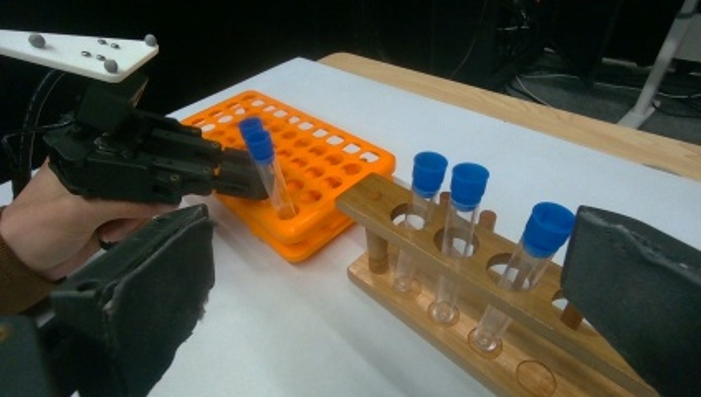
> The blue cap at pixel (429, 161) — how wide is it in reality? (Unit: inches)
0.5
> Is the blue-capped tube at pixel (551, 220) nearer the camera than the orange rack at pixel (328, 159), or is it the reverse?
blue-capped tube
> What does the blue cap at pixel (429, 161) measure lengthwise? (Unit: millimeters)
22
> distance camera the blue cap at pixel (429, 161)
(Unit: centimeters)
17.4
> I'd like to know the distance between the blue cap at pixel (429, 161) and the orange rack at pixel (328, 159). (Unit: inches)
6.3
